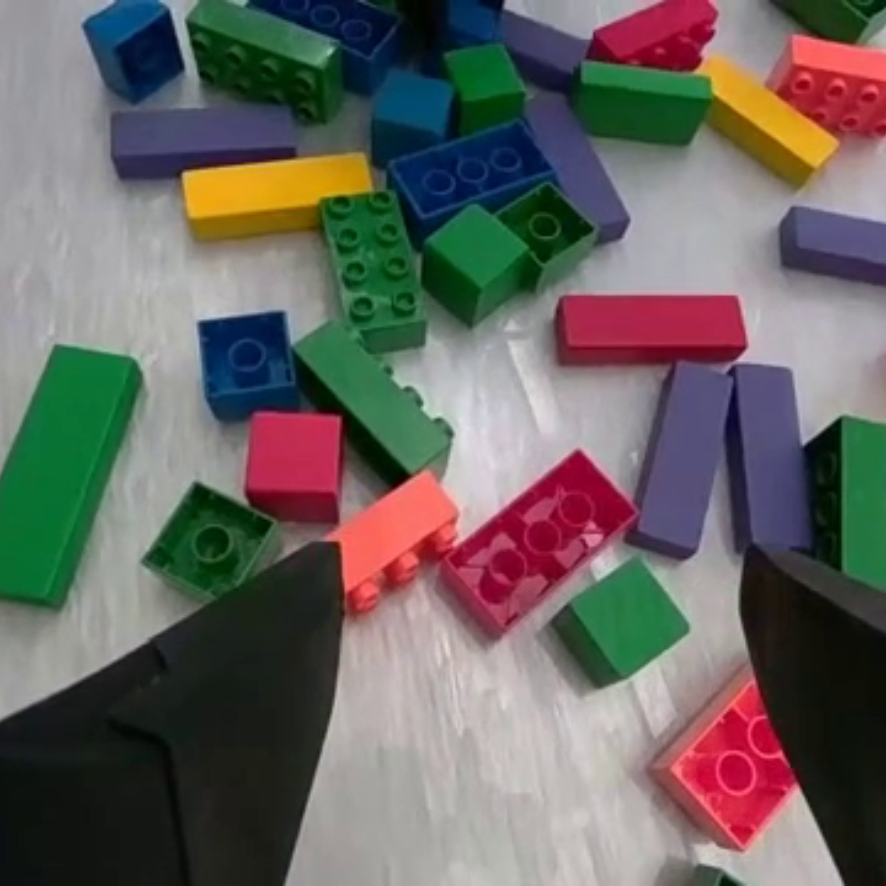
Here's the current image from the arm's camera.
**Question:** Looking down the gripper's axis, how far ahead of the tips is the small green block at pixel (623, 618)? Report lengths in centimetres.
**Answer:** Something like 12.5 cm.

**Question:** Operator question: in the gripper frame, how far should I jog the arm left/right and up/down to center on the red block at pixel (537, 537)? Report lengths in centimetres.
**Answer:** It's 1.0 cm right and 7.3 cm down.

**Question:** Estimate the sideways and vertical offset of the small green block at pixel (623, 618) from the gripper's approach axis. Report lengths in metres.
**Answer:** Move 0.036 m right and 0.087 m down.

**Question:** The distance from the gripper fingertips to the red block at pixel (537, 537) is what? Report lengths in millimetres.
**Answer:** approx 170 mm

